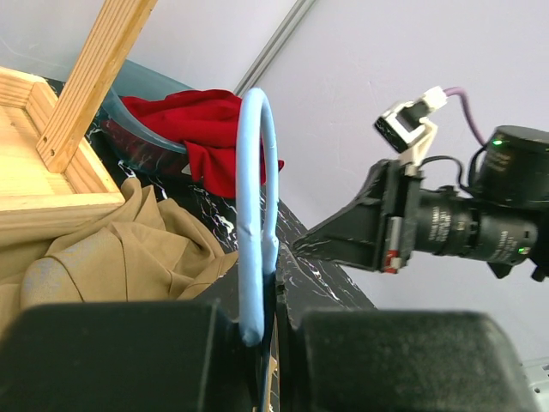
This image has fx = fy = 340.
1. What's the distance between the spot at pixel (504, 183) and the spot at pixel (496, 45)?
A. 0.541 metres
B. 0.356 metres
A. 0.541 metres
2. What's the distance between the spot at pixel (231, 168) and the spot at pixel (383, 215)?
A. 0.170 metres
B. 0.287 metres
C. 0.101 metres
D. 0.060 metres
B. 0.287 metres
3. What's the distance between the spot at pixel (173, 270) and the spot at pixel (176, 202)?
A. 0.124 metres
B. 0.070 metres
A. 0.124 metres
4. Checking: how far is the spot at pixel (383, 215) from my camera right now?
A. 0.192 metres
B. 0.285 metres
B. 0.285 metres
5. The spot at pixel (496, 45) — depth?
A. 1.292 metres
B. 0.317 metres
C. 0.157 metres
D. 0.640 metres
D. 0.640 metres
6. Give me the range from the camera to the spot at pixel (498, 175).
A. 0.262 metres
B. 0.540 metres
A. 0.262 metres
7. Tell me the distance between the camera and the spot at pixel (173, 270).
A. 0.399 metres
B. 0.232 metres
A. 0.399 metres
